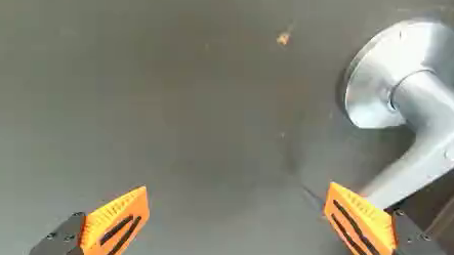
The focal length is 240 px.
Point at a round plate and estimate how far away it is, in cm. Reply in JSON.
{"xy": [410, 46], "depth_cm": 15.3}
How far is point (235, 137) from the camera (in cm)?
19.6
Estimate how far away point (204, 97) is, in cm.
17.4
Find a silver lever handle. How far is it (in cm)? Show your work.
Location: (404, 77)
Edge pixels: (374, 37), (439, 176)
Apparent size = √((439 − 374)² + (176 − 37)²) = 153 px
Actual size ≈ 9.3 cm
Depth = focal length × actual size ÷ apparent size = 240 × 9.3 ÷ 153 = 14.6 cm
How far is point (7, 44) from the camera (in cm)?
14.5
